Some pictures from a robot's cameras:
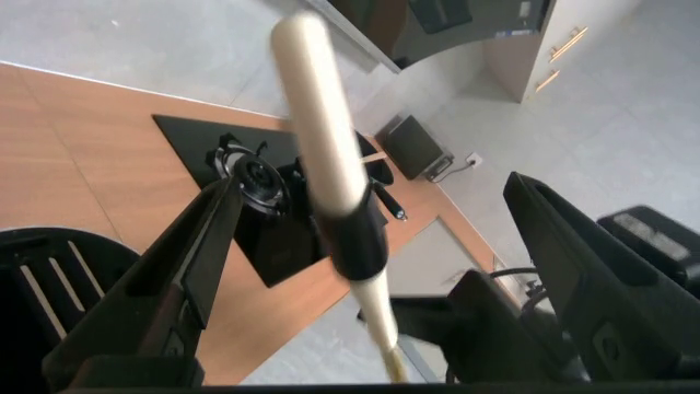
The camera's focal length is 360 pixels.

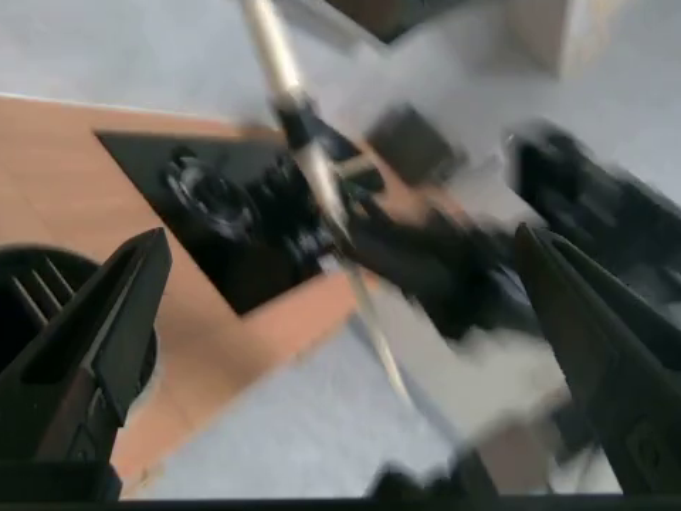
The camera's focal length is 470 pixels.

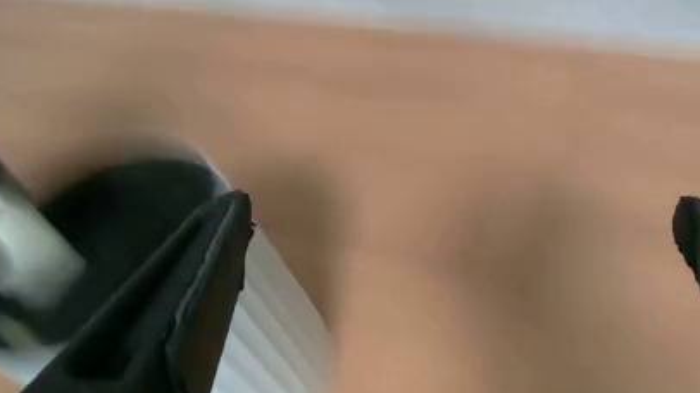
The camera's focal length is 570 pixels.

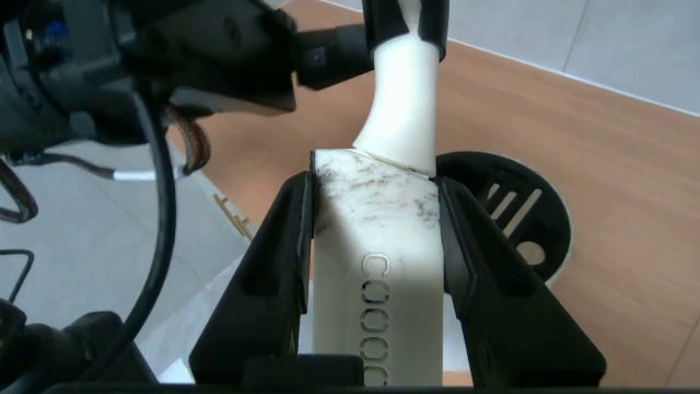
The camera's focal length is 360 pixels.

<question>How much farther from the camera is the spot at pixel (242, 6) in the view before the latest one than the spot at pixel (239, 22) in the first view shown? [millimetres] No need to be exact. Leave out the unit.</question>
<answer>125</answer>
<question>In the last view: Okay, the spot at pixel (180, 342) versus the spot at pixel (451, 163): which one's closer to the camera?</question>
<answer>spot at pixel (451, 163)</answer>
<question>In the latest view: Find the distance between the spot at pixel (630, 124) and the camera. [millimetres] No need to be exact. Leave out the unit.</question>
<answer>592</answer>
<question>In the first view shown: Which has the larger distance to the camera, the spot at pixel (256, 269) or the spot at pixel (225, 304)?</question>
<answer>spot at pixel (256, 269)</answer>
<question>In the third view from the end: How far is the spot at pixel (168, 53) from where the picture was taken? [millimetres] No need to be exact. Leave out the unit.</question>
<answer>840</answer>
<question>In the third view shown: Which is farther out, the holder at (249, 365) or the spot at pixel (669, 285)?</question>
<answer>spot at pixel (669, 285)</answer>
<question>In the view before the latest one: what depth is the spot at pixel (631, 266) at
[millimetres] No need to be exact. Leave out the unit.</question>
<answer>467</answer>
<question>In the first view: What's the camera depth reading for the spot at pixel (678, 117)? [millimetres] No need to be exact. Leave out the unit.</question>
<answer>1588</answer>
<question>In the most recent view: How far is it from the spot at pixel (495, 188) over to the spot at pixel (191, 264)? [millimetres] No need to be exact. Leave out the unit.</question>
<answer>1203</answer>
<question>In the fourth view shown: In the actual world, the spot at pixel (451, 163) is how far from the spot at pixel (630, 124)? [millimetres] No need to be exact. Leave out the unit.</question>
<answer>463</answer>
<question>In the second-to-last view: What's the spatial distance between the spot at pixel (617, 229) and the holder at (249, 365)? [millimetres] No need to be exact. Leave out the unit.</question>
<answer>348</answer>
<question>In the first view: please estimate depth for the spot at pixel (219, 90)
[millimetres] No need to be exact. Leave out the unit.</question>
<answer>846</answer>
